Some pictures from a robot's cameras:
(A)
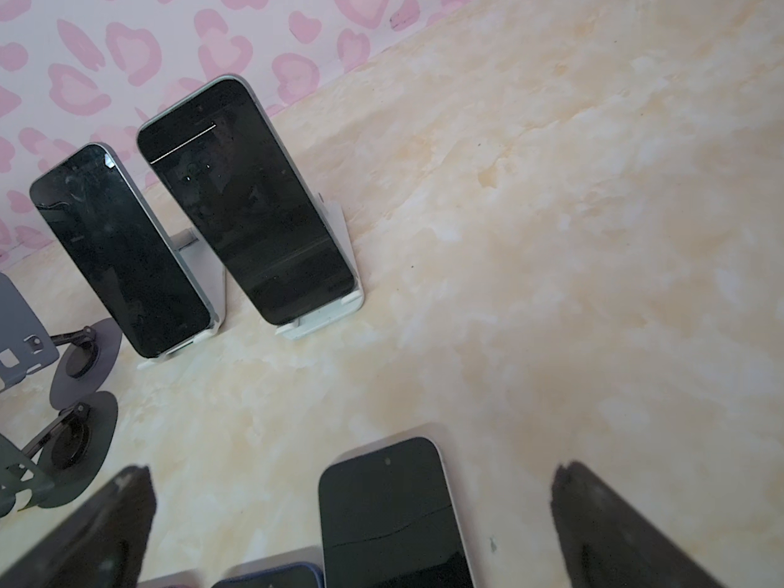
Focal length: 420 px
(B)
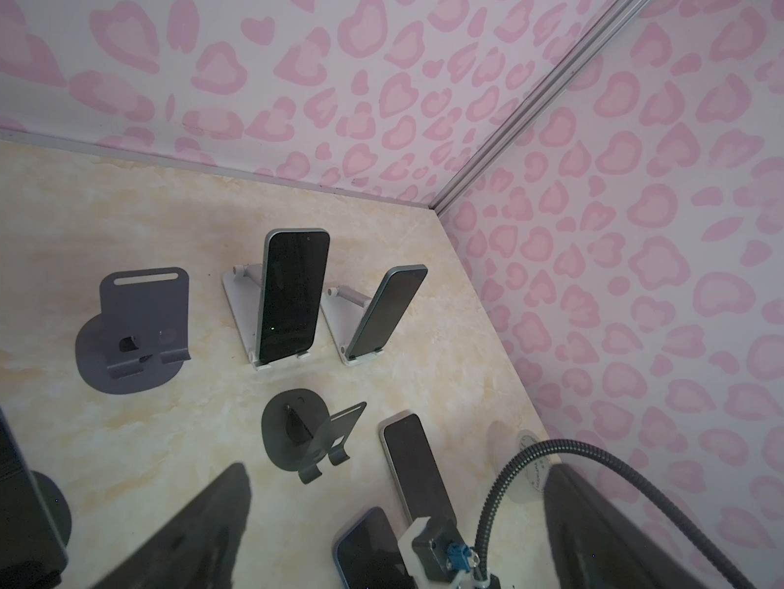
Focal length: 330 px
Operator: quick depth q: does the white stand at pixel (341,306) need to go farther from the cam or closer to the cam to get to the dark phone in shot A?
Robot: Closer
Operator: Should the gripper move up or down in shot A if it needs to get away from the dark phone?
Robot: Up
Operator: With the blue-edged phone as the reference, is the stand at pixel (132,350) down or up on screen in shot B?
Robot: Up
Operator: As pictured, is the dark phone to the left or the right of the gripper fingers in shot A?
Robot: Right
